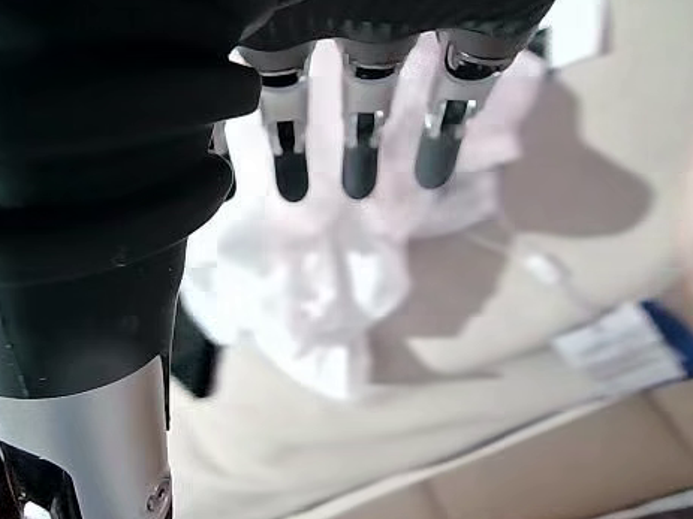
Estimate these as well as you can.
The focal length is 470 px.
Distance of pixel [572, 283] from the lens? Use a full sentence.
Pixel [572, 283] sits 0.293 meters from the camera.
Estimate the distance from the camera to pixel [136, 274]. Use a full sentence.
Judging by eye, pixel [136, 274] is 0.059 meters from the camera.
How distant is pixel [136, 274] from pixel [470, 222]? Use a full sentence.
Pixel [470, 222] and pixel [136, 274] sit about 0.249 meters from each other.
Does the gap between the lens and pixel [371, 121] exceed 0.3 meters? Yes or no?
no
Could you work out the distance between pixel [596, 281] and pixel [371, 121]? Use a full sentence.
The estimated distance from pixel [371, 121] to pixel [596, 281] is 0.201 meters.
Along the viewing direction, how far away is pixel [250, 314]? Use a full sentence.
Pixel [250, 314] is at a depth of 0.273 meters.
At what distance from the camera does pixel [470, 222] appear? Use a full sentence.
Pixel [470, 222] sits 0.287 meters from the camera.
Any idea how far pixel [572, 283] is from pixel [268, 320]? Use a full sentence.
The real-world distance between pixel [572, 283] and pixel [268, 320] is approximately 0.179 meters.
